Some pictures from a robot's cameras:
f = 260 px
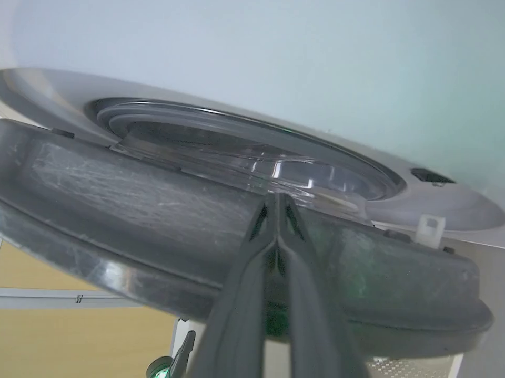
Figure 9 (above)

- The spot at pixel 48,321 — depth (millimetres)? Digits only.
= 851
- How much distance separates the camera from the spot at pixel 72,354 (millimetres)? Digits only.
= 874
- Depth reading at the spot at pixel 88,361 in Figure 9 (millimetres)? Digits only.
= 894
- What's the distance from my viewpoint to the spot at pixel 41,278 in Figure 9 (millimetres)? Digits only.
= 854
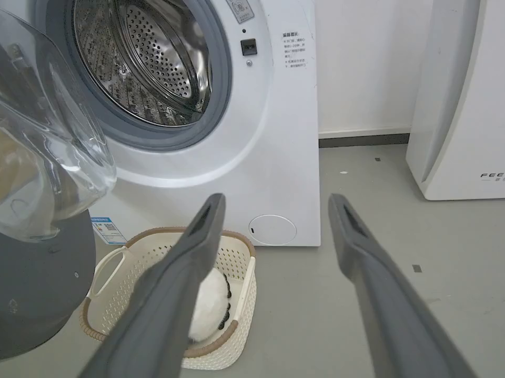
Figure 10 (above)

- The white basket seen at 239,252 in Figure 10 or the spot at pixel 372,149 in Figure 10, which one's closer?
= white basket seen at 239,252 in Figure 10
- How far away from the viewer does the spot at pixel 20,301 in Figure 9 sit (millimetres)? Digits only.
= 820
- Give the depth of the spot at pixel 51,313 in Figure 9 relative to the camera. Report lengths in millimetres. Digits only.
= 858
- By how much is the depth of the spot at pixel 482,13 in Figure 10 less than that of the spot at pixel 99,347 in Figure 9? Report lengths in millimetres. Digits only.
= 513
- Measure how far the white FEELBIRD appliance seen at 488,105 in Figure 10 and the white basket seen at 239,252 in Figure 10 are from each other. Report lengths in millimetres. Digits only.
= 603
